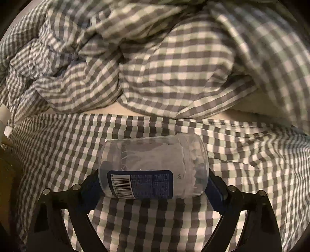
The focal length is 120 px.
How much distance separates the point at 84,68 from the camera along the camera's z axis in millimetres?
168

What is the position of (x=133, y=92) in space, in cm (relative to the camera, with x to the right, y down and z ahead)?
(-3.6, -6.3, 19.1)

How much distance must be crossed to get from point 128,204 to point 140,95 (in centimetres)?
15.7

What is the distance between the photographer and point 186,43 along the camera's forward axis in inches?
4.66

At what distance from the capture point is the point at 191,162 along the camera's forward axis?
86mm

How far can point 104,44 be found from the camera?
12.2 centimetres

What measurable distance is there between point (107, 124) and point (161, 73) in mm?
115

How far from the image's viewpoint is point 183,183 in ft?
0.28

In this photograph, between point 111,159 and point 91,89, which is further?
point 91,89

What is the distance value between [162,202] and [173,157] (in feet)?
0.21

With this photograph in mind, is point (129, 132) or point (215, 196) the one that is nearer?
point (215, 196)

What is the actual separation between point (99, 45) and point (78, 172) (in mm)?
184

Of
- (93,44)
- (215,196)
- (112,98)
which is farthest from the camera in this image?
(112,98)

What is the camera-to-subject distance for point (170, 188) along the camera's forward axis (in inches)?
3.35

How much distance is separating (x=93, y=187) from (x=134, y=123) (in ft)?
0.39

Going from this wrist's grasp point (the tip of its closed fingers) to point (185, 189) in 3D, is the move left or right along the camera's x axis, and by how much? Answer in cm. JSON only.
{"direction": "right", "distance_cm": 2.3}

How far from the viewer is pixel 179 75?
0.456 ft

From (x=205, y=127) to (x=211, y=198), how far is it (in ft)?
0.34

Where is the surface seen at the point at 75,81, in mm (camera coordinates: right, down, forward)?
(-147, -90, 175)

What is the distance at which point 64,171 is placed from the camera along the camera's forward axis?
0.462 feet

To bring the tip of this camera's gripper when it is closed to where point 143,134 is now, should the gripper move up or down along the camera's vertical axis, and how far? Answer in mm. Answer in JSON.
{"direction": "up", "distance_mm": 30}

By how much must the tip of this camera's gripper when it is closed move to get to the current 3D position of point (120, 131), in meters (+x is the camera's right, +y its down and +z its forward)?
(-0.054, -0.034, 0.047)

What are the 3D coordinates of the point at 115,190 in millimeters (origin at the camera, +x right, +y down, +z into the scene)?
(-33, 50, 86)

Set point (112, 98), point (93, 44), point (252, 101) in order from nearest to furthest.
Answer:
point (93, 44), point (252, 101), point (112, 98)

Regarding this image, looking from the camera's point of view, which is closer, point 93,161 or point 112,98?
point 93,161

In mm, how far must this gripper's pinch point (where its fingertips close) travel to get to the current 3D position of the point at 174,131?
56

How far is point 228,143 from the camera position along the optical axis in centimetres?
14.8
